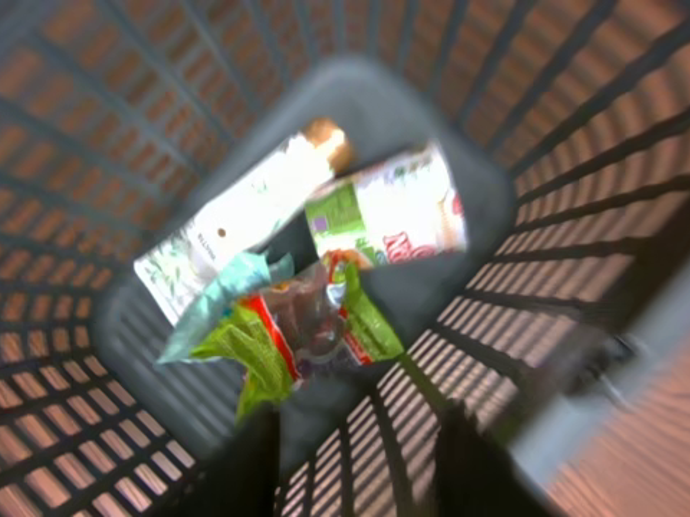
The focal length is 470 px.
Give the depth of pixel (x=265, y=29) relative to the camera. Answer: That's 330 millimeters.
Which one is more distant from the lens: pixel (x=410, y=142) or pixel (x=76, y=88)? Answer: Pixel (x=410, y=142) sits farther back.
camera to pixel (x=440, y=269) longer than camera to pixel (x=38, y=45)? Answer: yes
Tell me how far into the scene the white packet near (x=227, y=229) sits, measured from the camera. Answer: Depth: 387 millimeters.
